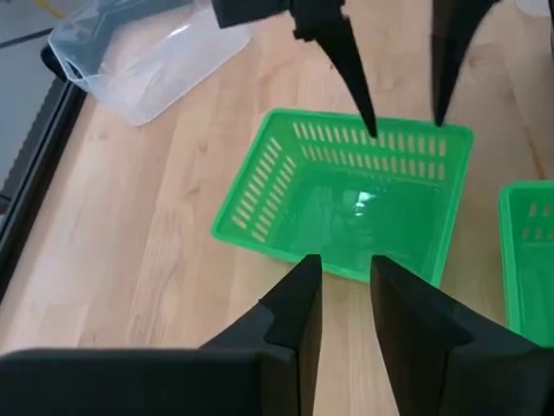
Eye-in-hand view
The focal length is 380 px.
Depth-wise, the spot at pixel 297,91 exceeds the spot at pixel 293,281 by 288 mm.
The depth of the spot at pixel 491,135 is 273 mm.
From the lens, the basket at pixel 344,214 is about 292 mm away.
